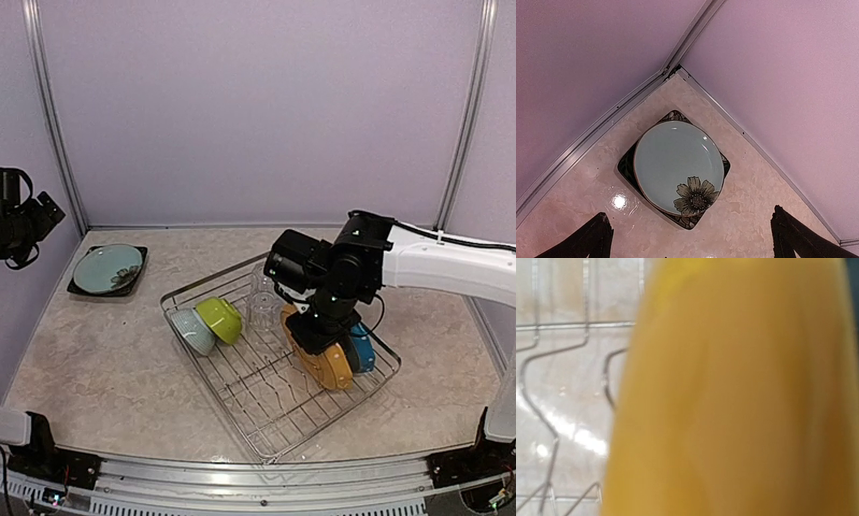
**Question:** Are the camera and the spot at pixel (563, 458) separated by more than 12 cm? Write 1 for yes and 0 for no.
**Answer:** 1

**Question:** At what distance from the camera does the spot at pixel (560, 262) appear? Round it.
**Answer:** 20 cm

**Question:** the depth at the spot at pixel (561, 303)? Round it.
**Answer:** 21 cm

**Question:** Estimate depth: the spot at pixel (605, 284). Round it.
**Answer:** 21 cm

